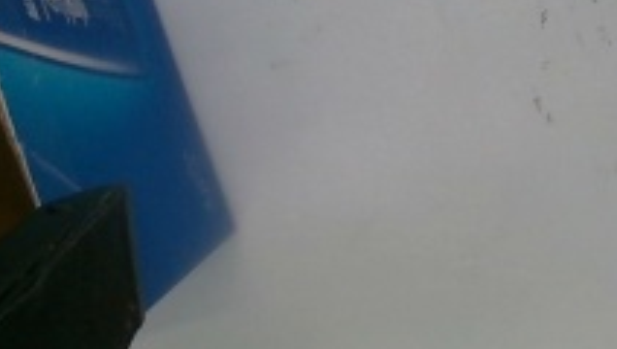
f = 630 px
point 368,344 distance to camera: 368 millimeters
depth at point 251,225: 365 millimeters
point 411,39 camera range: 335 millimeters
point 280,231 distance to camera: 363 millimeters
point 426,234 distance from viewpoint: 352 millimeters
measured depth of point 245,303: 374 millimeters
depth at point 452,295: 356 millimeters
